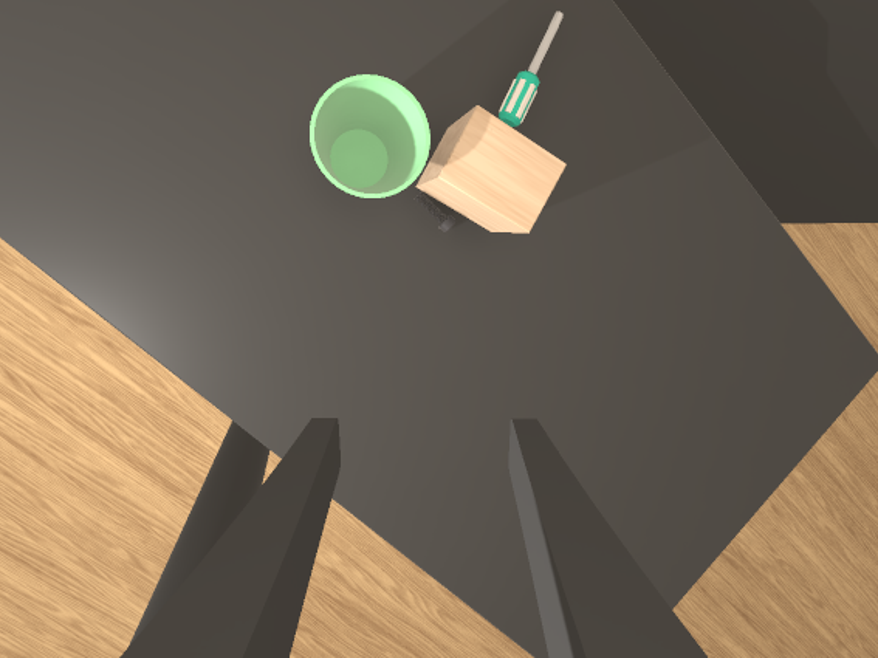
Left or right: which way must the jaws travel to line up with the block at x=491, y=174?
Right
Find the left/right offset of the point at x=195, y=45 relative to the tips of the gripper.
19.1 cm to the left
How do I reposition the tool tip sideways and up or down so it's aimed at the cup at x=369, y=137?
5.5 cm to the left, then 7.5 cm up
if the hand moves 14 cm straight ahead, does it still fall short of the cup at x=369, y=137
Yes
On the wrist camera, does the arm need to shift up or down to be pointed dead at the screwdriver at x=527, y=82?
Up
